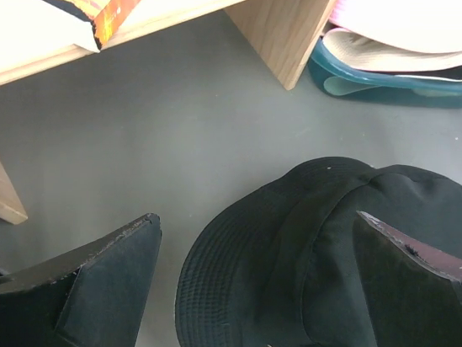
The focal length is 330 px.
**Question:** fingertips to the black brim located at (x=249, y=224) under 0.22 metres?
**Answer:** yes

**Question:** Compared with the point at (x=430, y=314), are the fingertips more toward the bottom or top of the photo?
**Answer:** top

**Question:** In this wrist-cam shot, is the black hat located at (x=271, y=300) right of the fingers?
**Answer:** yes

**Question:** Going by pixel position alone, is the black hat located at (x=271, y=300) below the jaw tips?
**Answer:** yes

